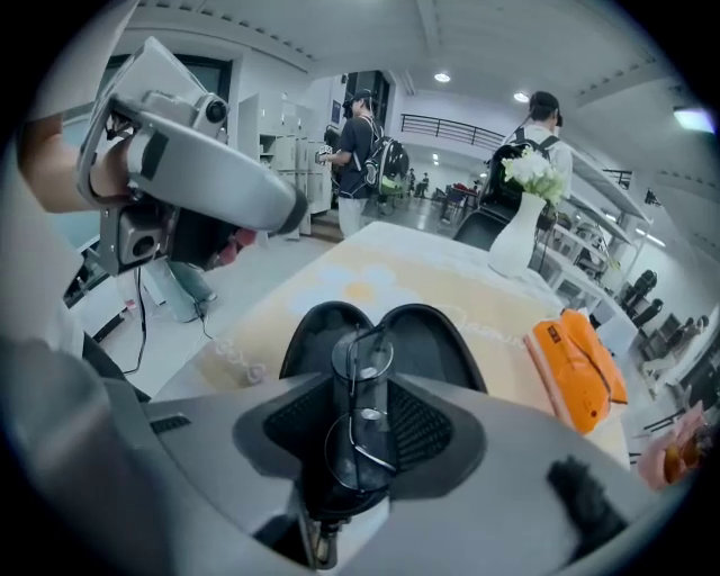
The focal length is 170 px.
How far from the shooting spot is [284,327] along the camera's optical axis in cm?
18.2

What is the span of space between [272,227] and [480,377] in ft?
0.566

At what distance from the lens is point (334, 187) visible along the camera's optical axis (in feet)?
9.288

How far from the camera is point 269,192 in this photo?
0.196 ft

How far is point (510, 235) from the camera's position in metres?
0.319

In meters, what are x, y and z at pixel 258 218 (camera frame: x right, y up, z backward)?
(-0.045, 0.030, -0.063)

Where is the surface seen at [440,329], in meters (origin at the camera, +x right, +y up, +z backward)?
(0.078, -0.040, -0.158)

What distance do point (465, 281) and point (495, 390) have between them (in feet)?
0.712

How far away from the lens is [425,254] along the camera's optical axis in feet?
1.272

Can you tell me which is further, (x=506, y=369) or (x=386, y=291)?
(x=386, y=291)

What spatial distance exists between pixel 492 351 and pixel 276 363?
0.807ft

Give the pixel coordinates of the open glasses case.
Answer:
(433, 343)

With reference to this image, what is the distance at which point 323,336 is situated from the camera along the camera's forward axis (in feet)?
0.533

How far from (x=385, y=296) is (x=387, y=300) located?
1.1 cm

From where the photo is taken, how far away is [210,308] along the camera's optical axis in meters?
1.170

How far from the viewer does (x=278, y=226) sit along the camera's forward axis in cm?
6.9

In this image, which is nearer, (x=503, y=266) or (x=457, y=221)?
(x=503, y=266)

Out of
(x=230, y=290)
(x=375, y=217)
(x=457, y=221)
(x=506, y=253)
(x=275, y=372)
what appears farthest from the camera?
(x=457, y=221)
